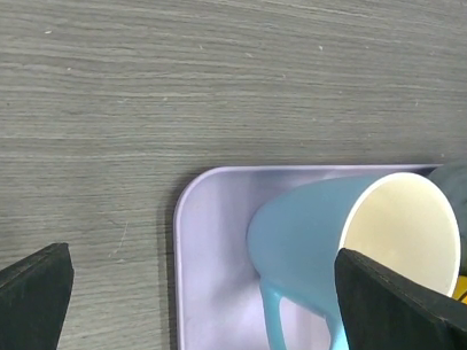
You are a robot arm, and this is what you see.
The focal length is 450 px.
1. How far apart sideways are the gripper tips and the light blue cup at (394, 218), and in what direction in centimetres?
With respect to the gripper tips, the lateral displacement of the light blue cup at (394, 218) is 10.4 centimetres to the right.
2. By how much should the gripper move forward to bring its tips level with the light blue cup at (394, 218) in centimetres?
Counting only the direction the gripper points, the light blue cup at (394, 218) is ahead of the jaw tips by 6.9 centimetres.
